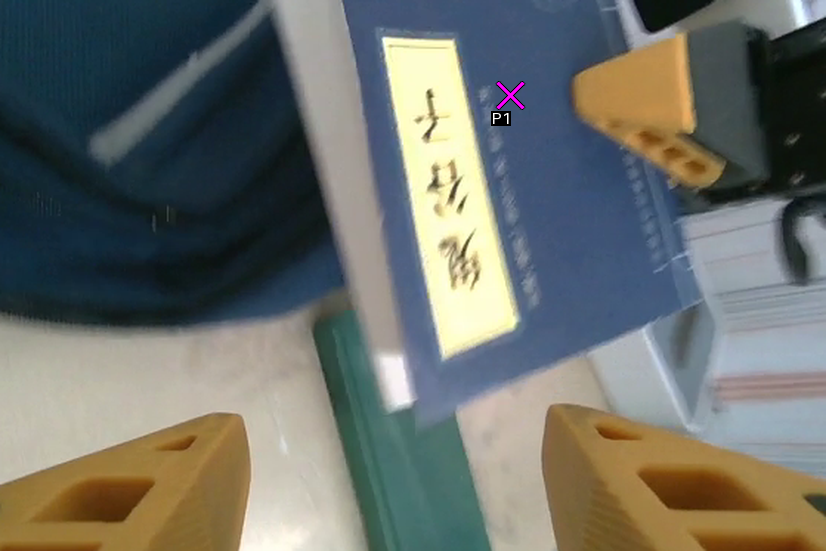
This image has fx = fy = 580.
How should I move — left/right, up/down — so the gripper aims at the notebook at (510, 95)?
3.9 cm to the right, 2.7 cm up

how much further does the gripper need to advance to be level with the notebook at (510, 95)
11.7 cm

